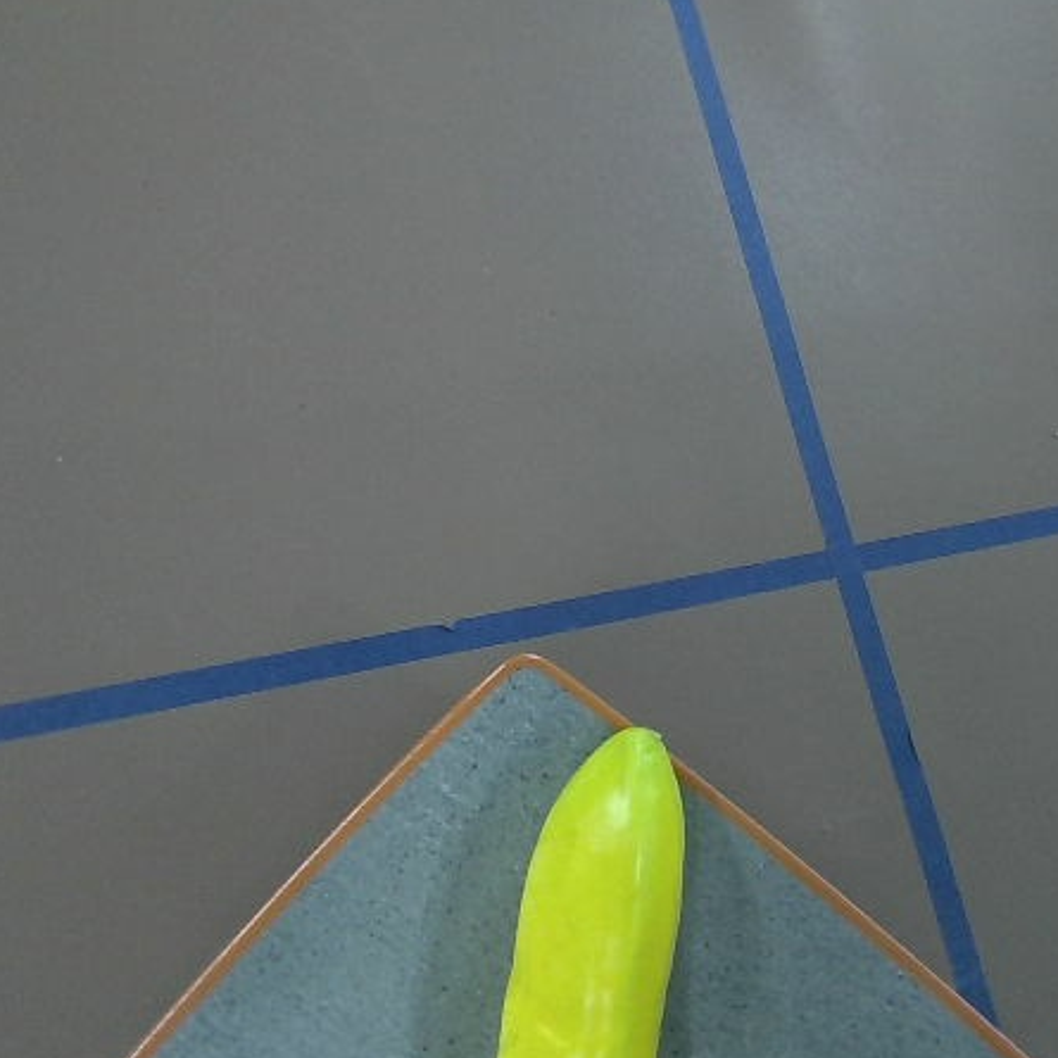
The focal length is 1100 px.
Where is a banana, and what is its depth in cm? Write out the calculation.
Location: (600, 914)
Edge pixels: (520, 921), (673, 939)
Span in the image = sqrt((673 - 520)**2 + (939 - 921)**2) = 154 px
Physical span ~ 3.6 cm
Distance = focal length * physical span / span in the image = 1100 * 3.6 / 154 = 25.7 cm
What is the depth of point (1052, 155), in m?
0.45
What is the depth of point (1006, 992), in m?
0.35
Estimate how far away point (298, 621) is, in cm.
33.3
